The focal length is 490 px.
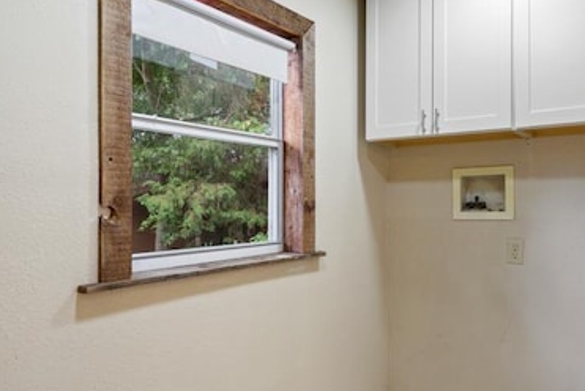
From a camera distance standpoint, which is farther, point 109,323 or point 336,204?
point 336,204

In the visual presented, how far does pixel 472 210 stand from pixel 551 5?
0.97 metres

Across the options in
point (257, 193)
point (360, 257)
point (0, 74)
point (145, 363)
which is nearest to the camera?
point (0, 74)

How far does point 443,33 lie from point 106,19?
1.44 metres

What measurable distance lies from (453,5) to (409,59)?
0.96 ft

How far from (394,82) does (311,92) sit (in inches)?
17.6

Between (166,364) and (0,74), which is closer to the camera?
(0,74)

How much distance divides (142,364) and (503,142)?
5.98 feet

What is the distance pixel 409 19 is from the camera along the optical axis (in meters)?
2.28

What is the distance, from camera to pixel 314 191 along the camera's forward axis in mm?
2168

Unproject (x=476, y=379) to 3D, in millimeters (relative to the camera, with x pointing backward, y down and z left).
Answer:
(-2357, 912, -919)

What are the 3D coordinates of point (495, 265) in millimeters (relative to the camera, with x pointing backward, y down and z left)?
(-2304, 340, -989)

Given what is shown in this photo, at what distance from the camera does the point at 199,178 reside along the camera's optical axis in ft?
5.99

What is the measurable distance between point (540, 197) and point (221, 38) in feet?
5.11

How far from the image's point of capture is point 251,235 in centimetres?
205

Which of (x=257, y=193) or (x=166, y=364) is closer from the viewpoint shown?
(x=166, y=364)

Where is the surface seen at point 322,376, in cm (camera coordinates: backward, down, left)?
(-221, 82, -14)

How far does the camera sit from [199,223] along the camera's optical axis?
1.82 m

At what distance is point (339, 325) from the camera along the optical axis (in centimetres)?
232

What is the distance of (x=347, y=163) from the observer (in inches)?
94.0

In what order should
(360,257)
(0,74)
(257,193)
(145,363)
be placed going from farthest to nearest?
(360,257)
(257,193)
(145,363)
(0,74)

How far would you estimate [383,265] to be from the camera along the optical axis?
265 cm

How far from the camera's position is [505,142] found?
7.46 feet
